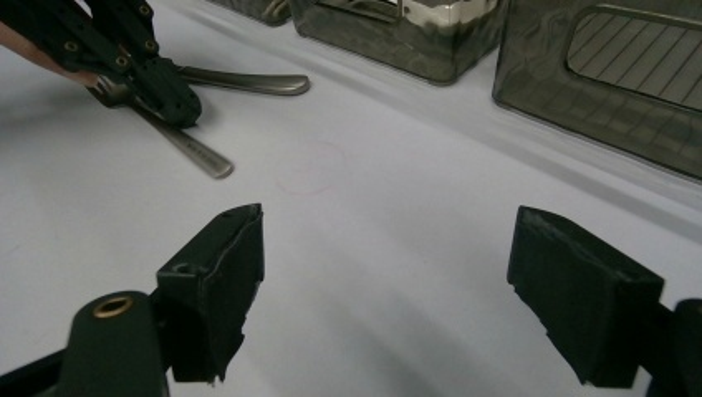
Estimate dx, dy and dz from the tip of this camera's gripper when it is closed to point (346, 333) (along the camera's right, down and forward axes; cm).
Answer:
(-1.0, 4.4, 2.3)

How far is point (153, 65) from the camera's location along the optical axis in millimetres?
218

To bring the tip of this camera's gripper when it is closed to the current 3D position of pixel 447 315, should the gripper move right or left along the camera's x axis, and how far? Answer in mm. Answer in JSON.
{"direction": "right", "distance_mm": 27}

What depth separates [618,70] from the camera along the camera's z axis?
20.4 centimetres

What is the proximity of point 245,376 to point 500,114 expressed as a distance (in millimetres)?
177

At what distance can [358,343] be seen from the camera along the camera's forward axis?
0.436ft

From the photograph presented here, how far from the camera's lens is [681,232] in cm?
14.0

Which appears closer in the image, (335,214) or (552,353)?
(552,353)

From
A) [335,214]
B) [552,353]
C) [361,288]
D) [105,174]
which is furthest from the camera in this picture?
[105,174]

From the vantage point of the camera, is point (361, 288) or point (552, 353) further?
point (361, 288)

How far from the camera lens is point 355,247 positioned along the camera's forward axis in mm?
159

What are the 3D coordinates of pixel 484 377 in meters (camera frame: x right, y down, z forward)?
(0.045, 0.060, 0.119)

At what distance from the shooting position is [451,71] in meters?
0.214

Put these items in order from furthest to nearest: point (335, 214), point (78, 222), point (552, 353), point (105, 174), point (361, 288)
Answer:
point (105, 174) → point (78, 222) → point (335, 214) → point (361, 288) → point (552, 353)

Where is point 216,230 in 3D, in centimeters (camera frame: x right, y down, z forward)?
(-2.9, 0.7, 7.9)

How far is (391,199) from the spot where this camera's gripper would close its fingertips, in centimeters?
6.1

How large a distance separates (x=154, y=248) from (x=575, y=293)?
176mm

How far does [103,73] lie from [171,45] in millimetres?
134

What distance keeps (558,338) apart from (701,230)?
0.112 meters

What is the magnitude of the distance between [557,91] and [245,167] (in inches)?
6.50

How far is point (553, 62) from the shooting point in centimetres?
16.5

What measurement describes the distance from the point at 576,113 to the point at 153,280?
0.215 metres

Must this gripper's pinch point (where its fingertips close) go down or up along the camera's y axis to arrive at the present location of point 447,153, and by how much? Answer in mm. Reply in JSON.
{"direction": "up", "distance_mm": 30}

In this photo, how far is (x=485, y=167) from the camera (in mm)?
175

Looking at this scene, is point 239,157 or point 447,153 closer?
point 447,153

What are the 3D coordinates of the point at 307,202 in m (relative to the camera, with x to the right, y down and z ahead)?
(-0.022, 0.002, 0.179)

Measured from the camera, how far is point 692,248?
13.5 centimetres
